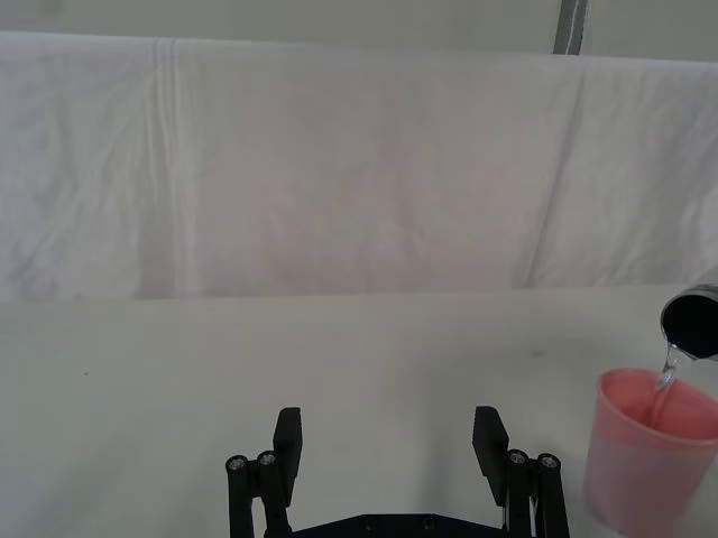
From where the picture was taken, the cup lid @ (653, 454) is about 245 mm away.
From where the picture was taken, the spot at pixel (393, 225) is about 605 mm away.
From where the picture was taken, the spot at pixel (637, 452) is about 250 mm away.
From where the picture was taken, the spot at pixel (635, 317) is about 551 mm away.
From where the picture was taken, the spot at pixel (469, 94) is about 537 mm away.
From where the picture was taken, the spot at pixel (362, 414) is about 380 mm away.
